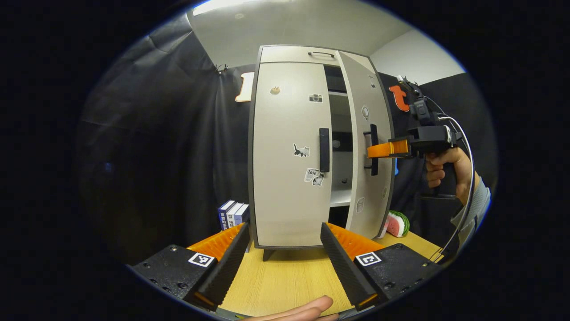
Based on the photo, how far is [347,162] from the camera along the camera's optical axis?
27.23 inches

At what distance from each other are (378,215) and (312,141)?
0.36 metres

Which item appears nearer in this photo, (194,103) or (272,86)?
(272,86)

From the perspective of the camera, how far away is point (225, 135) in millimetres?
841

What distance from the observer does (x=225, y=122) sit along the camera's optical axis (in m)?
0.84

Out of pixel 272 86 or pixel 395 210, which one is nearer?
pixel 272 86

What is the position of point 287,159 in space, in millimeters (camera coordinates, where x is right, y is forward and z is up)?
(12, 421, 9)

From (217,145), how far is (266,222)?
0.65 metres

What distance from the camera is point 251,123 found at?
411 mm

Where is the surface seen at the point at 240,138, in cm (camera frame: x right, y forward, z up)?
(-26.9, 84.6, 16.8)

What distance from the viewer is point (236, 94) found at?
83.2cm

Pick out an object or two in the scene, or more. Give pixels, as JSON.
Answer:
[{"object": "wooden table", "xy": [285, 281]}]

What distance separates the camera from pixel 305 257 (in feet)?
1.68

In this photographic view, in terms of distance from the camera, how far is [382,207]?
382mm

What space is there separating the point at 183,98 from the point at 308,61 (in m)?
0.59

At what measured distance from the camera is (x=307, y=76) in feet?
1.35

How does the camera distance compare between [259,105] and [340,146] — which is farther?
[340,146]

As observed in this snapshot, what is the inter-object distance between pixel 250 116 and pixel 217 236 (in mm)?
390
